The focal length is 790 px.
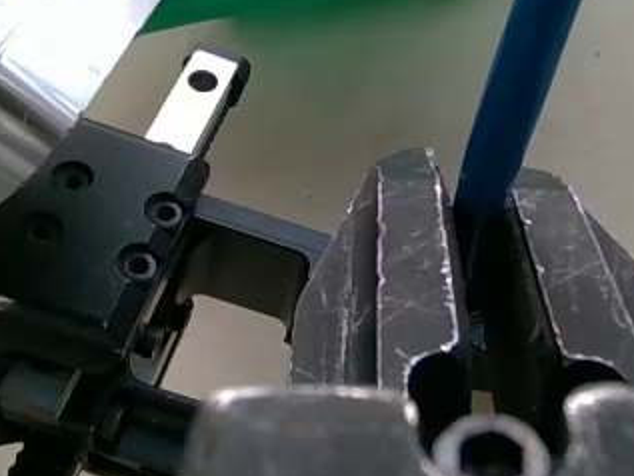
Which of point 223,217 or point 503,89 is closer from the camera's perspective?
point 503,89

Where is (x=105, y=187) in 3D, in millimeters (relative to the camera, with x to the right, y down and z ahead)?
(-30, -8, 116)

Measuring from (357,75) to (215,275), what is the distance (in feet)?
0.266

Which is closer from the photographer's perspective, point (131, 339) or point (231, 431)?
point (231, 431)

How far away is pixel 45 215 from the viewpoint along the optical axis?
113 mm

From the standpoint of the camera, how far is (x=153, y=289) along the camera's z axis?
0.114 metres

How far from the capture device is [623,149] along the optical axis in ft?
0.515

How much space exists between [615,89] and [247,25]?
113mm

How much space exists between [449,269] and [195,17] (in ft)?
0.561

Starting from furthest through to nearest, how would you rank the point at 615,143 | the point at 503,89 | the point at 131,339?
the point at 615,143
the point at 131,339
the point at 503,89

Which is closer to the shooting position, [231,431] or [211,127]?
[231,431]

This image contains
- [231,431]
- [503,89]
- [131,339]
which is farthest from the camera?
[131,339]

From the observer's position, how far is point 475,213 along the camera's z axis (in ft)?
0.264

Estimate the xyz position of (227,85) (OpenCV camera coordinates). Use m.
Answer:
(-0.016, -0.027, 0.141)

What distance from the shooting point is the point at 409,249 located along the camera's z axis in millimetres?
74

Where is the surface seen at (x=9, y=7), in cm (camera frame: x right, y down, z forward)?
(-2.7, -2.0, 7.0)

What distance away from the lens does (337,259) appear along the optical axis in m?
0.077

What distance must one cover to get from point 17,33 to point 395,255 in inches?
1.52

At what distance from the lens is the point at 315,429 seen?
5.2 cm

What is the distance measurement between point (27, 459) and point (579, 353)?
0.304ft

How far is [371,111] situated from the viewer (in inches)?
7.58

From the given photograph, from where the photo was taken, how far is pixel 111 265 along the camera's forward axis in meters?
0.111
